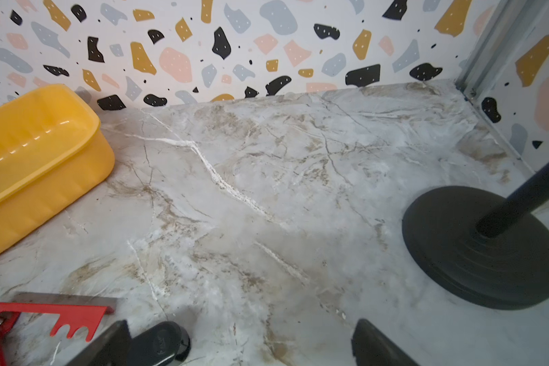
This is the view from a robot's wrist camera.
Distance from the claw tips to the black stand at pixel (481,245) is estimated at 24 centimeters.
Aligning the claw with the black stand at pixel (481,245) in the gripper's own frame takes 21 centimeters to the right and 3 centimeters down.
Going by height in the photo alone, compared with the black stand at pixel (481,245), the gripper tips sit lower.
